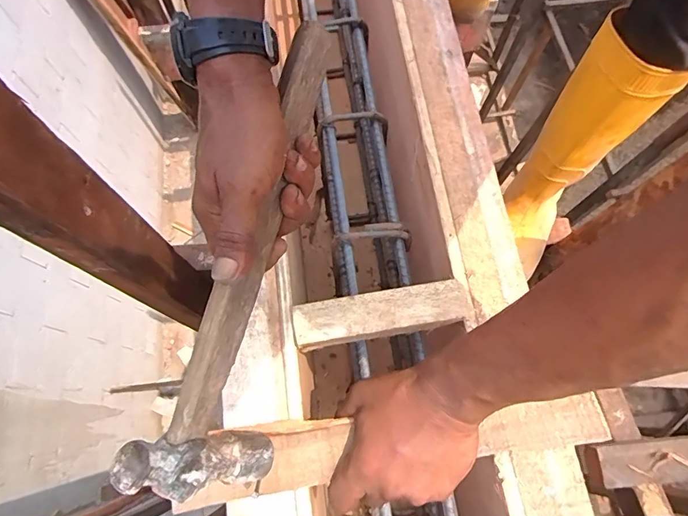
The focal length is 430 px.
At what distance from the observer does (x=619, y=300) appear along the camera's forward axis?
17.5 cm

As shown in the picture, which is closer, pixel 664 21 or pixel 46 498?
pixel 664 21

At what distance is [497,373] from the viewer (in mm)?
255

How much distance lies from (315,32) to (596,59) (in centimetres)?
40.2

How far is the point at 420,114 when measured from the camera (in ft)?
1.50

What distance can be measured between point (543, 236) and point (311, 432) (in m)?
0.54

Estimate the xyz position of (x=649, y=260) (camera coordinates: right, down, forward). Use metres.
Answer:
(0.118, 0.001, 0.163)

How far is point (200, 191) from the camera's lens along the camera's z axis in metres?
0.26

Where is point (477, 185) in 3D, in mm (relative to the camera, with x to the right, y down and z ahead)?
(135, -74, 432)

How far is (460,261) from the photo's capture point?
407 millimetres

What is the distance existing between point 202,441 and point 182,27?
0.791ft

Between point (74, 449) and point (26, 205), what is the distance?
223.1cm

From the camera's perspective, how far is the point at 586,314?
190 mm

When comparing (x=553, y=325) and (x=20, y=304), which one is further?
(x=20, y=304)

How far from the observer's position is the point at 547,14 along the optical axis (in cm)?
224.8

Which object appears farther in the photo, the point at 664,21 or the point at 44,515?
the point at 44,515

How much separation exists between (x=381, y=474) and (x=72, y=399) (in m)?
2.35

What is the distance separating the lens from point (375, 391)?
33.8 centimetres

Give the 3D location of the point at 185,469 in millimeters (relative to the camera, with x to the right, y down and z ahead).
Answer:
(-92, 124, 252)

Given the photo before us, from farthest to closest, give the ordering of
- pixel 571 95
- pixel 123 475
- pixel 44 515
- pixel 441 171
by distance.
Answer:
pixel 44 515, pixel 571 95, pixel 441 171, pixel 123 475

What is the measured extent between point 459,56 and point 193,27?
34.1 centimetres

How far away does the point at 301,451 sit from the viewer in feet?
1.10

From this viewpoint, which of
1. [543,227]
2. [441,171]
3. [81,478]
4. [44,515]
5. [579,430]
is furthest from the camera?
[81,478]
